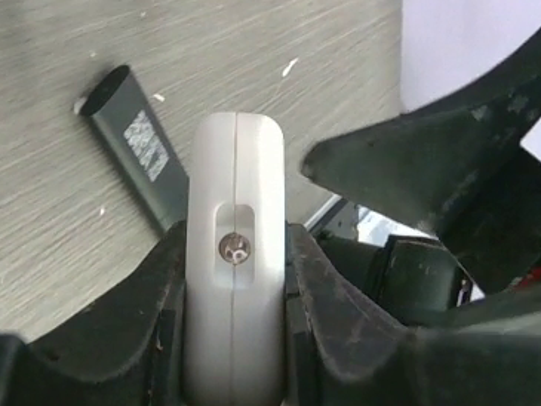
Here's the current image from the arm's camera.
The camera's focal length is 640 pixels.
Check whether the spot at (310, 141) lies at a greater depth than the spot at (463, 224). yes
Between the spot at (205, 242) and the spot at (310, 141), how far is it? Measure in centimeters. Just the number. 47.6
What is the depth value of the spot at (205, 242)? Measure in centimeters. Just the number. 10.7
